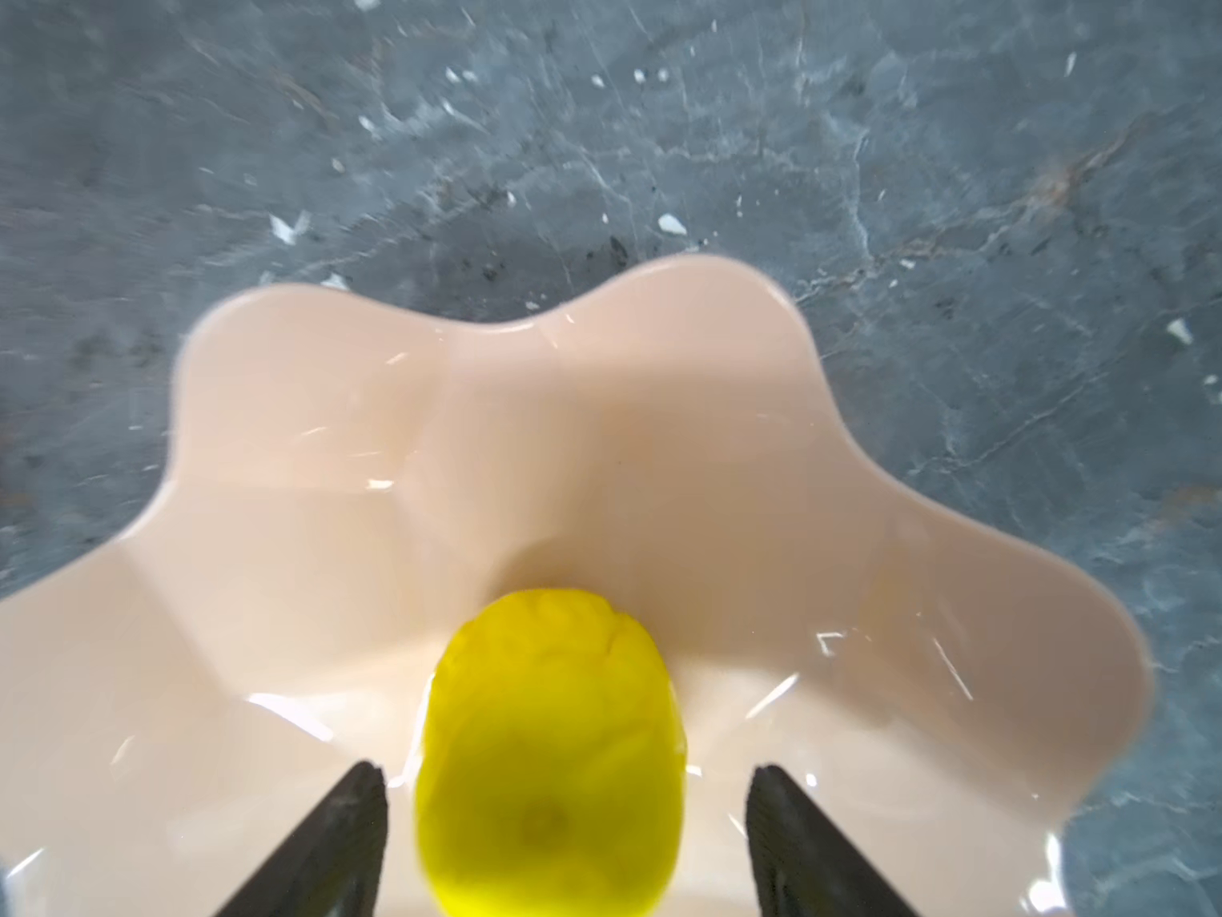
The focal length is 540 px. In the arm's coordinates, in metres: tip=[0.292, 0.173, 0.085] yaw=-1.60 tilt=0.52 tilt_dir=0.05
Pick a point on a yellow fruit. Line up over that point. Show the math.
Yellow fruit: pixel (551, 738)
Where the gripper would land: (566, 764)
Offset right in the image ≈ -0.002 m
Offset up in the image ≈ 0.004 m
Image right, in the arm's axes = (cos(yaw), sin(yaw)) = (cos(-1.60), sin(-1.60)) = (-0.029, -1.000)
Image up, in the arm's axes = (-sin(yaw), cos(yaw)) = (1.000, -0.029)
Move = offset right · image right + offset up · image up = -0.002 · (-0.029, -1.000) + 0.004 · (1.000, -0.029) = (0.004, 0.002) m
Target = tip + move = (0.292, 0.173) + (0.004, 0.002) = (0.296, 0.175) m
Length of the move = √(0.004² + 0.002²) = 0.004 m
Lined up before the move (within 0.02 m)? 0.004 < 0.02, so yes
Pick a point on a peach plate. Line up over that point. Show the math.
Peach plate: pixel (412, 465)
Where the gripper would land: (566, 764)
Offset right in the image ≈ -0.042 m
Offset up in the image ≈ 0.057 m
Image right, in the arm's axes = (cos(yaw), sin(yaw)) = (cos(-1.60), sin(-1.60)) = (-0.029, -1.000)
Image up, in the arm's axes = (-sin(yaw), cos(yaw)) = (1.000, -0.029)
Move = offset right · image right + offset up · image up = -0.042 · (-0.029, -1.000) + 0.057 · (1.000, -0.029) = (0.058, 0.040) m
Target = tip + move = (0.292, 0.173) + (0.058, 0.040) = (0.350, 0.213) m
Length of the move = √(0.058² + 0.040²) = 0.070 m
Lined up before the move (within 0.02 m)? 0.070 ≥ 0.02, so no
